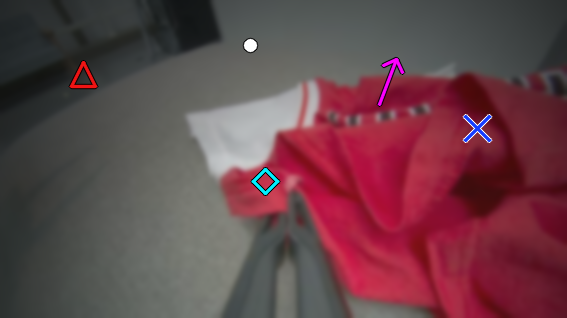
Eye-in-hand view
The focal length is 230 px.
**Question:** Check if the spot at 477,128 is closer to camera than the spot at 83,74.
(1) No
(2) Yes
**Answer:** 2

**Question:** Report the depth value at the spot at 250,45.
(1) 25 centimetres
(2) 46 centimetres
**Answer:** 2

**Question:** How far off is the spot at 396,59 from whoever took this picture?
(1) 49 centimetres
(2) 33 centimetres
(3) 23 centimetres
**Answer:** 2

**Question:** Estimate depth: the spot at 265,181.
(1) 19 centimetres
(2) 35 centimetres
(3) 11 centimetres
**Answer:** 3

